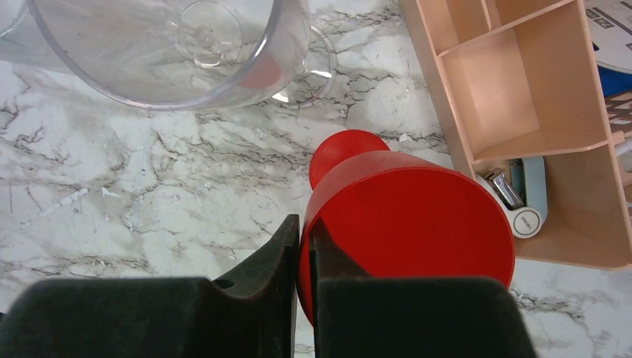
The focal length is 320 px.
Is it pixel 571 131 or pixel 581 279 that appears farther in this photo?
pixel 581 279

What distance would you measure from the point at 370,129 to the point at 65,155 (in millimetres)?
278

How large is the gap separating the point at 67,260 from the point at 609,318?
0.53 meters

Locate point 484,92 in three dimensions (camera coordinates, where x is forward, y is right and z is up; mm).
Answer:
(235, 122, 65)

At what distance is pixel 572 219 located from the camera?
9.49 inches

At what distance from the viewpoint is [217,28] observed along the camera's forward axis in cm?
25.9

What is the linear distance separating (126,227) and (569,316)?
0.43m

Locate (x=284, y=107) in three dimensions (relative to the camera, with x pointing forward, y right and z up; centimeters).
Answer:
(27.2, -2.8, 6.2)

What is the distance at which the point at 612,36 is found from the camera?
200mm

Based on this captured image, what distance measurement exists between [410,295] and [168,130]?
0.959 ft

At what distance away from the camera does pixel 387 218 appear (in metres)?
0.16

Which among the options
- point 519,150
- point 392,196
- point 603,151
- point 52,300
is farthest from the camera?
point 519,150

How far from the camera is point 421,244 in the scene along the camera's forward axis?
15.7cm

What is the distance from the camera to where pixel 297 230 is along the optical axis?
0.433ft

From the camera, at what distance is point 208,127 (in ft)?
0.92

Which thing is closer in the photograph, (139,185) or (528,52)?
(528,52)

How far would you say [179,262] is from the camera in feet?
1.04

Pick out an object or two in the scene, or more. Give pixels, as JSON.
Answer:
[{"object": "red wine glass", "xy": [406, 216]}]
